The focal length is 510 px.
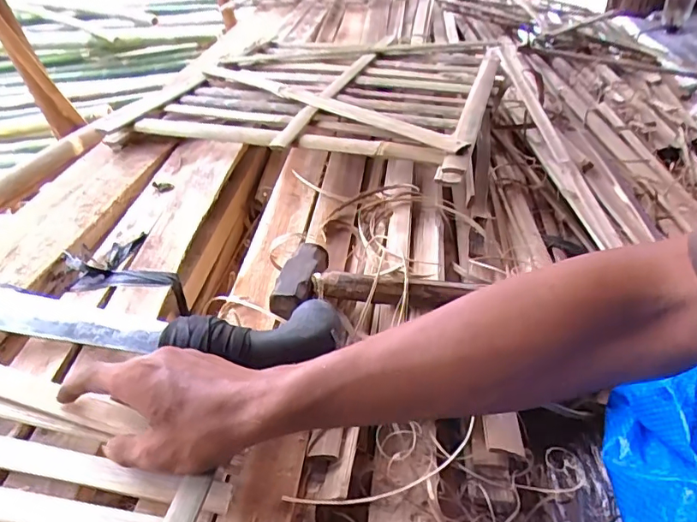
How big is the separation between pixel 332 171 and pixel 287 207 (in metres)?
0.107

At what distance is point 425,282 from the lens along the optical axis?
0.458 m

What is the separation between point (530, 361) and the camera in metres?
0.275

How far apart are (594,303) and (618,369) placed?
0.043 metres

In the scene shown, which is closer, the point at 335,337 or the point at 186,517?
the point at 186,517

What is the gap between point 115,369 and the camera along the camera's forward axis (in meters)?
0.324

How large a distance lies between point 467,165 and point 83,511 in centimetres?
47.4

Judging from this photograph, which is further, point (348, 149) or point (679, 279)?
point (348, 149)

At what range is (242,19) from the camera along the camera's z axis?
1.578 m

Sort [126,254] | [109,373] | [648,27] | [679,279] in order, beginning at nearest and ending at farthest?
1. [679,279]
2. [109,373]
3. [126,254]
4. [648,27]

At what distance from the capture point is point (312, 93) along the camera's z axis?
29.67 inches

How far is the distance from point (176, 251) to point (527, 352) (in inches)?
14.62

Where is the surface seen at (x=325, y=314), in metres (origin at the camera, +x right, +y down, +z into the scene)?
(-0.018, 0.043, 0.416)

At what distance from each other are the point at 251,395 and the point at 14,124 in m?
2.301

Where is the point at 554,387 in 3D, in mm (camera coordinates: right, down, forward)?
(114, 70, 284)

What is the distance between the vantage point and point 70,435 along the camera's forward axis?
0.354 m

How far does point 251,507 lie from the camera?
0.344 meters

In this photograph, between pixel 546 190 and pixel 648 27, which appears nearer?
pixel 546 190

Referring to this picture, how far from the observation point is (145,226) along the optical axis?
562 mm

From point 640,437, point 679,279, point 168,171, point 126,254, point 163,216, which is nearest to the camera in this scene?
point 679,279

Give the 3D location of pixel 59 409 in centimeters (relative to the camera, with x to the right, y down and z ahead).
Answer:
(-20.2, 10.4, 35.7)

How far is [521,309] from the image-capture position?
0.275 meters

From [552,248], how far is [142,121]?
0.558m
